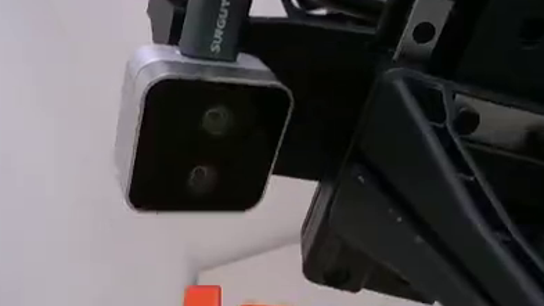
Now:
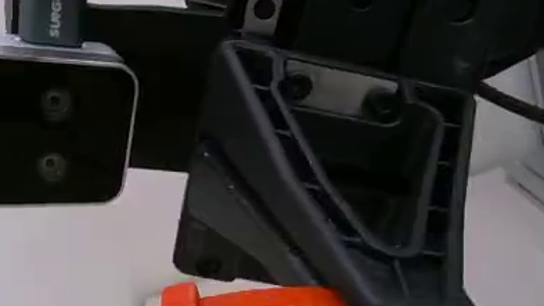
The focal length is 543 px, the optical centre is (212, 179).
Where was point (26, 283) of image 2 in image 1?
[93, 244]
